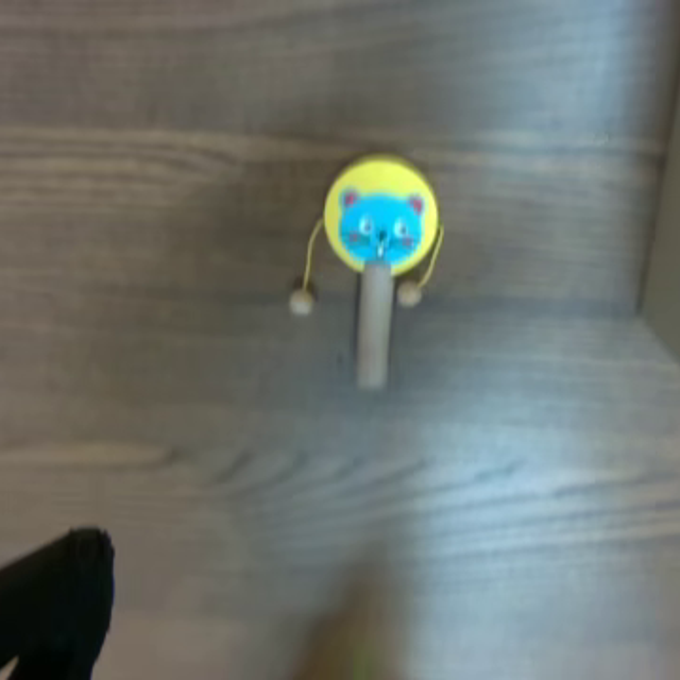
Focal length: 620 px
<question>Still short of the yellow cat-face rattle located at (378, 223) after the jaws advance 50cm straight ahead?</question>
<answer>no</answer>
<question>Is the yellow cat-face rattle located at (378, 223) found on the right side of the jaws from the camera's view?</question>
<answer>no</answer>
